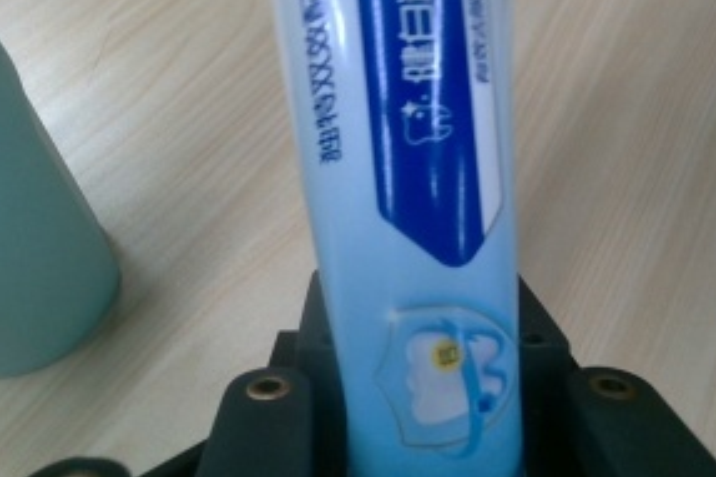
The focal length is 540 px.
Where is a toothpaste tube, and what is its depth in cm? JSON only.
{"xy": [392, 33], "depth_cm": 5.8}
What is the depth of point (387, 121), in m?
0.061
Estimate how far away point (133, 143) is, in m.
0.238
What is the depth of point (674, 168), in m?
0.224
